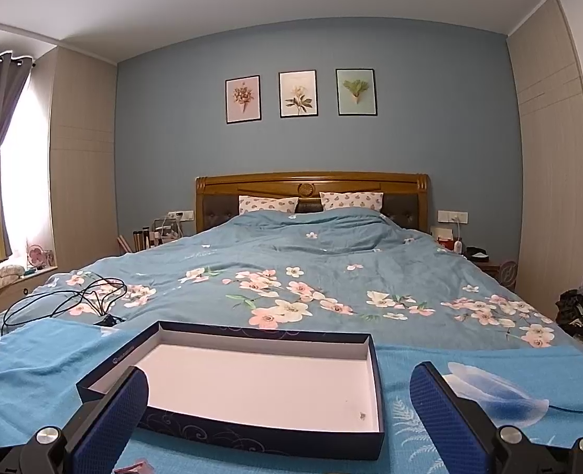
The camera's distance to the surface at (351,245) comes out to 171 centimetres.
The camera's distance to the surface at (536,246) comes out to 189 centimetres.
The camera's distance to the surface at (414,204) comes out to 221 centimetres.
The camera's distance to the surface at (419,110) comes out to 220 centimetres.
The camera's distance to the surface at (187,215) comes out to 266 centimetres.
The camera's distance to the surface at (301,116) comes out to 239 centimetres.
